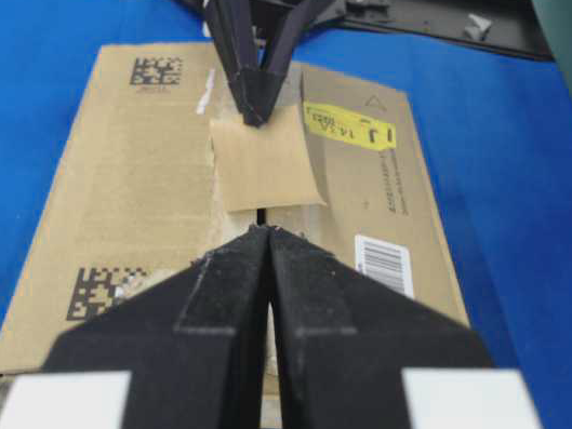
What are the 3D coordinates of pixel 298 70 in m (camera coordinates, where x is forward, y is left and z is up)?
(0.477, -0.009, 0.098)

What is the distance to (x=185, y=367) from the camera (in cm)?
8.7

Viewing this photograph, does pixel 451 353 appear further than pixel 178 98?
No

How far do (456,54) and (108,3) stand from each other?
384 millimetres

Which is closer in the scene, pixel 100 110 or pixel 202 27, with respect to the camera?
pixel 100 110

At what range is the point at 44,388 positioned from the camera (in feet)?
0.269

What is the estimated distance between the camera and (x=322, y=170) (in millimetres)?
406

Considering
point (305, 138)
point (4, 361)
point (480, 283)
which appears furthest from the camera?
point (480, 283)

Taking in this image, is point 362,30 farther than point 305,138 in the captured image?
Yes

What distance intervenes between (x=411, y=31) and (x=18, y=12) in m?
0.445

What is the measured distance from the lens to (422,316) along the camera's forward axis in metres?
0.103

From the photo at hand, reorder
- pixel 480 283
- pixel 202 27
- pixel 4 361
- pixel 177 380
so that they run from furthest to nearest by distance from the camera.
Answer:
pixel 202 27
pixel 480 283
pixel 4 361
pixel 177 380

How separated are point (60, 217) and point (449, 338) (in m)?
0.276

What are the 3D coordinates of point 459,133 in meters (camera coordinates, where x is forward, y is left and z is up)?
(0.675, -0.165, 0.077)

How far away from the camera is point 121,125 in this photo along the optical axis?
39.7 centimetres

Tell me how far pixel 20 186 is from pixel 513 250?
381 mm

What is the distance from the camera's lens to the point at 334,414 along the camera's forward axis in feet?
0.254

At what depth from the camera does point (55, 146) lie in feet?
1.771

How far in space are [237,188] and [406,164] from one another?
0.403ft

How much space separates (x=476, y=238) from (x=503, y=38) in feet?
1.358

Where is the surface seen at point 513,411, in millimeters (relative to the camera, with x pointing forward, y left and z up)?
(80, -26, -22)

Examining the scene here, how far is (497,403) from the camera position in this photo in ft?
0.265

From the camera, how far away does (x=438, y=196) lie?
1.953 ft
